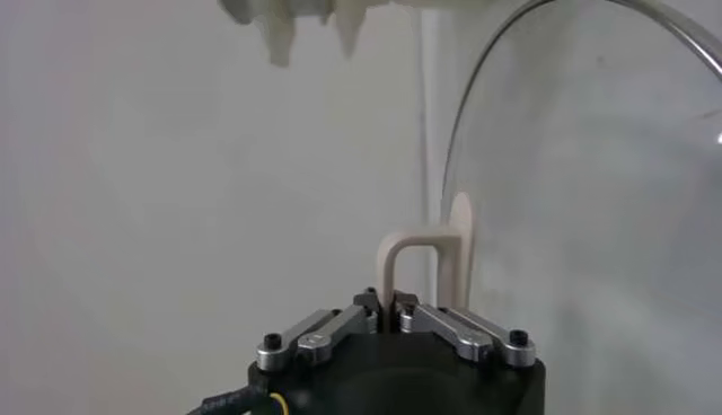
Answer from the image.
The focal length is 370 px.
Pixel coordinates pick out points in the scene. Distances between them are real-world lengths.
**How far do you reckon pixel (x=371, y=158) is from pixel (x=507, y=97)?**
~12.6 inches

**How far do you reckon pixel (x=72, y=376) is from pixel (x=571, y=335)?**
~30.4 inches

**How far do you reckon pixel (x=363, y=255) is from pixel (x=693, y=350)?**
~19.4 inches

